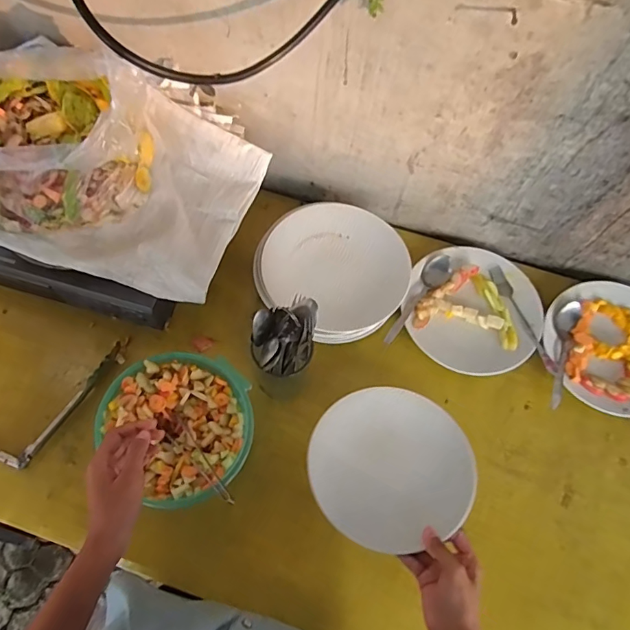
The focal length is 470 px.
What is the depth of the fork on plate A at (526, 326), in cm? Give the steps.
Edge pixels: (492, 267), (553, 374)
Real size parallel to the image plane ≈ 18.1 cm
Size in pixels = √((553 − 492)² + (374 − 267)²) = 123 px
Depth = focal length × real size / size in pixels = 470 × 18.1 / 123 = 69.2 cm
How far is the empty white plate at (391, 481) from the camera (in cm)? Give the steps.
Edge pixels: (307, 473), (478, 474)
Real size parallel to the image plane ≈ 21.0 cm
Size in pixels = √((478 − 307)² + (474 − 473)²) = 171 px
Depth = focal length × real size / size in pixels = 470 × 21.0 / 171 = 57.7 cm
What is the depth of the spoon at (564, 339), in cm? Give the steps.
Edge pixels: (576, 300), (551, 408)
Real size parallel to the image plane ≈ 15.8 cm
Size in pixels = √((576 − 551)² + (408 − 300)²) = 111 px
Depth = focal length × real size / size in pixels = 470 × 15.8 / 111 = 66.9 cm
